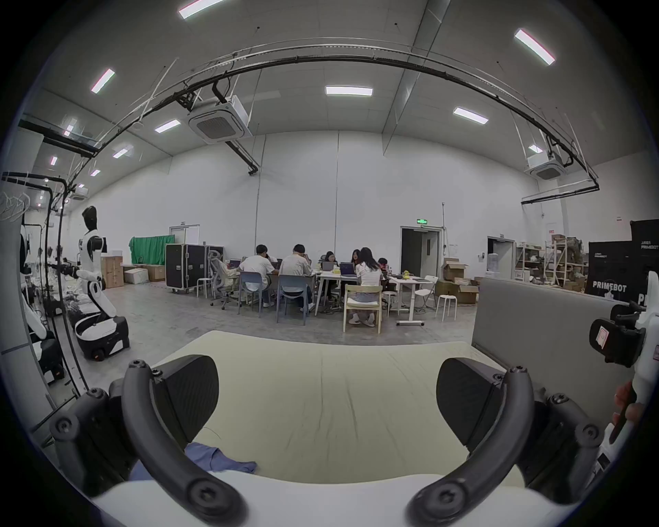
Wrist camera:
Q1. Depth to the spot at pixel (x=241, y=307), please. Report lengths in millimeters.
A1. 3773 mm

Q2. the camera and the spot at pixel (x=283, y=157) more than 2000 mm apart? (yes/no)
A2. yes

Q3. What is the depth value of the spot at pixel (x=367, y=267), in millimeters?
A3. 2894 mm

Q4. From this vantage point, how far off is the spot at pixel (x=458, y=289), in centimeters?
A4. 452.7 cm

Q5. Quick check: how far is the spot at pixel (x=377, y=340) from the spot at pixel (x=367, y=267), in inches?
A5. 42.0 in

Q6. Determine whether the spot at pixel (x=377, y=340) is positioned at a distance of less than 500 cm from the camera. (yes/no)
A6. yes

